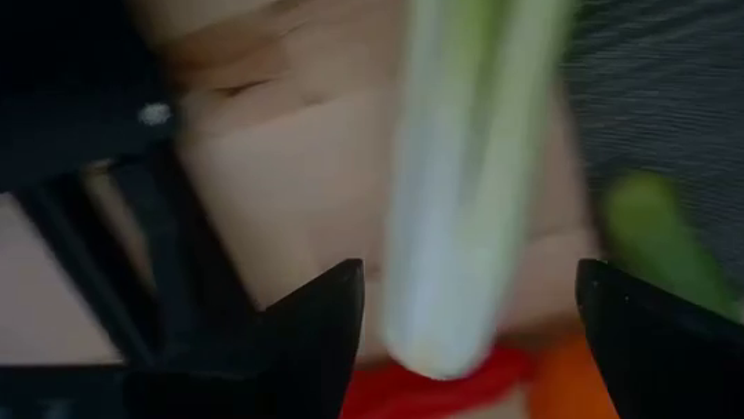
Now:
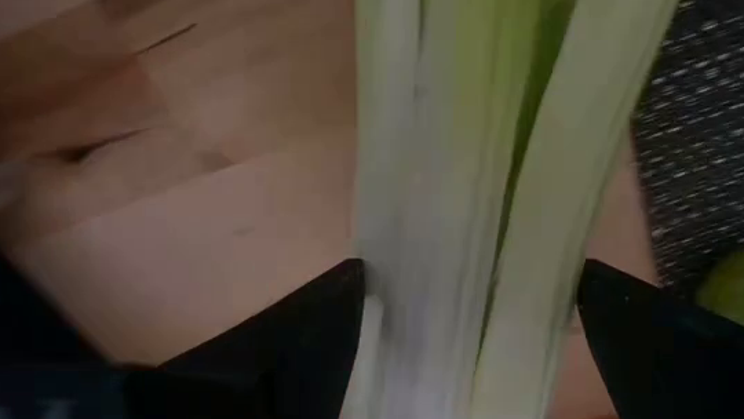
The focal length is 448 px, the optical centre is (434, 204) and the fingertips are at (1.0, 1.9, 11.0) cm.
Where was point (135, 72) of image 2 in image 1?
[277, 46]
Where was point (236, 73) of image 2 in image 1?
[335, 48]
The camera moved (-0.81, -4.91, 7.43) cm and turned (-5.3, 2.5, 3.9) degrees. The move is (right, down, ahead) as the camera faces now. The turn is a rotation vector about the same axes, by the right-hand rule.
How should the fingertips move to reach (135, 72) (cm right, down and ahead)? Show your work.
Match in image 1: (277, 46)
Lens distortion: small
Corrected for the turn = (277, 46) rotated by (5.3, -2.5, -3.9) degrees = (236, 7)
Parallax in x = 236 − 135 = 101 px
Pixels from centre = 236 − 434 = -198 px
Depth = (focal length × move right − pixels from centre × move ahead) / parallax = (448 × (-0.81) − (-198) × 7.43) / 101 = (-362.88 − (-1471.14)) / 101 = 1108.26 / 101 = 11.0 cm
Right of the camera = (x − centre x) × depth / focal length = (135 − 434) × 11.0 / 448 = -7.3 cm
Down from the camera = (y − centre y) × depth / focal length = (72 − 204) × 11.0 / 448 = -3.2 cm
Offset = (right, down, depth) − fingertips = (-7.3, -3.2, 11.0) − (1.0, 1.9, 11.0) = (-8.3, -5.1, 0.0) cm
Would the fingertips close on that exact spot? no
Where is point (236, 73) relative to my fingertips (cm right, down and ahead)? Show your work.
Match in image 1: (335, 48)
Lens distortion: small
Corrected for the turn = (335, 48) rotated by (5.3, -2.5, -3.9) degrees = (298, 6)
Parallax in y = 6 − 73 = -67 px
Pixels from centre = 6 − 204 = -198 px
Depth = (focal length × move down − pixels from centre × move ahead) / parallax = (448 × (-4.91) − (-198) × 7.43) / (-67) = (-2199.68 − (-1471.14)) / (-67) = -728.54 / (-67) = 10.9 cm
Right of the camera = (x − centre x) × depth / focal length = (236 − 434) × 10.9 / 448 = -4.8 cm
Down from the camera = (y − centre y) × depth / focal length = (73 − 204) × 10.9 / 448 = -3.2 cm
Offset = (right, down, depth) − fingertips = (-4.8, -3.2, 10.9) − (1.0, 1.9, 11.0) = (-5.8, -5.1, -0.1) cm
Would the fingertips close on that exact spot? no
